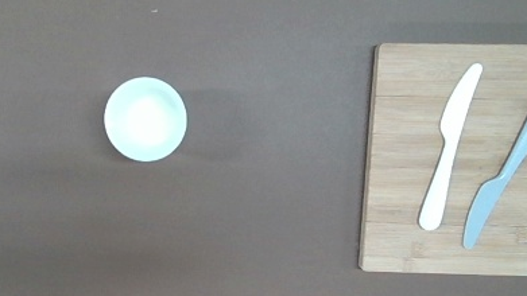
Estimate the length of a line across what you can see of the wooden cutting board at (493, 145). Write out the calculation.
Actual size ≈ 23.8 cm
Edge pixels: (491, 274), (495, 45)
Apparent size = √((495 - 491)² + (274 - 45)²) = 229 px
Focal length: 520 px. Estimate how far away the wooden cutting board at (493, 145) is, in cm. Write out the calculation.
Distance = focal length × actual size / apparent size = 520 × 23.8 / 229 = 54.0 cm
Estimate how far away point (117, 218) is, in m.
0.580
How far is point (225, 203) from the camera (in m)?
0.572
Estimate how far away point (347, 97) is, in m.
0.544
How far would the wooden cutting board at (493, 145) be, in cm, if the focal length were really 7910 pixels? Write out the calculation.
Distance = focal length × actual size / apparent size = 7910 × 23.8 / 229 = 822.1 cm
